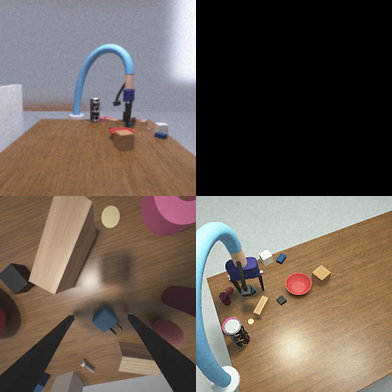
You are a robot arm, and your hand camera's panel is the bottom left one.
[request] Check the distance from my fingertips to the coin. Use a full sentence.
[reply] The coin is located 0.127 m from the end effector's fingertips.
